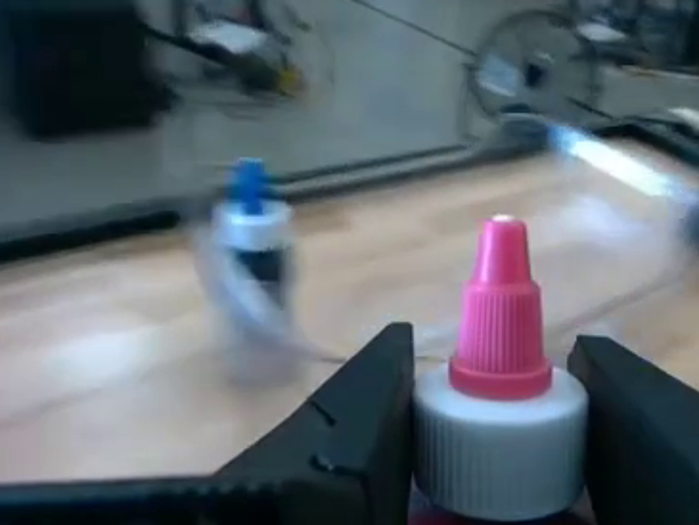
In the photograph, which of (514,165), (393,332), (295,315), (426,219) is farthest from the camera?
(514,165)

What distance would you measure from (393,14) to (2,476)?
4.572m

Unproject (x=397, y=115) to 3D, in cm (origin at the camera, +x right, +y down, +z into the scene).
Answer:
(24.9, -74.3, 312.7)

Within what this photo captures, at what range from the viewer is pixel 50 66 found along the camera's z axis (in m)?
2.617

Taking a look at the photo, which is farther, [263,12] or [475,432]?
[263,12]

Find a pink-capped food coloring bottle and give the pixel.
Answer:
[493, 399]

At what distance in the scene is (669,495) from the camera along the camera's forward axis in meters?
0.068

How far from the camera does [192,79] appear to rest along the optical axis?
3347mm

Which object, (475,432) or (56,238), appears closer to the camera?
(475,432)

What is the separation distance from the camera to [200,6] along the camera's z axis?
370.6 cm

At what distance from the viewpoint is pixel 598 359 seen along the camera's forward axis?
88mm

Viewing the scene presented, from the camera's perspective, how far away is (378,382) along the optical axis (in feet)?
0.266

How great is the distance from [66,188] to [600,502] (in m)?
2.517

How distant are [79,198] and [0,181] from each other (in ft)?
1.010

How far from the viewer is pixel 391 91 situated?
3.440 metres

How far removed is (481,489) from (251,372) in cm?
27.2

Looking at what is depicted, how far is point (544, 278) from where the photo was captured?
437 millimetres

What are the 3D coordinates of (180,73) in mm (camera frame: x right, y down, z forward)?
(-873, -999, 3410)
